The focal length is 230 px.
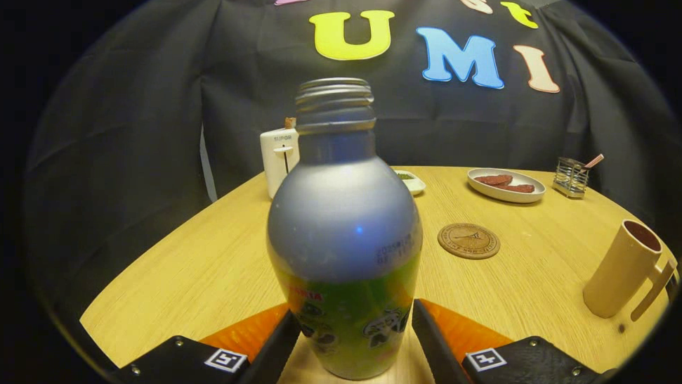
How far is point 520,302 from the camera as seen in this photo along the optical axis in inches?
5.97

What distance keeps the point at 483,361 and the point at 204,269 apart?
1.037ft

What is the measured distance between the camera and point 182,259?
27.6cm

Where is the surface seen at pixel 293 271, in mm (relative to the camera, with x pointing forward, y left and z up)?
(76, 17, -32)

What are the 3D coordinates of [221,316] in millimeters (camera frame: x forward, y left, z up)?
(173, 123, -136)

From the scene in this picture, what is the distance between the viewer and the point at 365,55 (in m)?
0.644

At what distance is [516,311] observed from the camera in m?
0.144

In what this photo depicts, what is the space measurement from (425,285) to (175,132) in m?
0.846

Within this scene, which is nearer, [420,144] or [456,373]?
[456,373]

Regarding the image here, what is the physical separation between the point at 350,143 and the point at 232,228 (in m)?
0.355

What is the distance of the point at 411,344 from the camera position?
0.136 meters

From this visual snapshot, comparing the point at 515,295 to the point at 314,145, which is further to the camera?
the point at 515,295

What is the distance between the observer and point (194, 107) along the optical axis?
0.665 m

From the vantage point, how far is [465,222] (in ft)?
1.073

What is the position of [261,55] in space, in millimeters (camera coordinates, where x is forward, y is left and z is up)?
(651, 293, 565)

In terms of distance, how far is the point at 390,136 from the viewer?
736mm

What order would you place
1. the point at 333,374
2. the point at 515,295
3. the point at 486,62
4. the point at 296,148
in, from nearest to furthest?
the point at 333,374 < the point at 515,295 < the point at 296,148 < the point at 486,62

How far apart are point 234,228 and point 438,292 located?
1.098 feet

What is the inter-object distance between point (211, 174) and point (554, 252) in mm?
1047

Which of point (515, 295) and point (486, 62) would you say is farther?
point (486, 62)

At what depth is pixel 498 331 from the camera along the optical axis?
0.129m

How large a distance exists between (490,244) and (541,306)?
13.0 cm

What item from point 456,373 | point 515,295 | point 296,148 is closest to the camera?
point 456,373
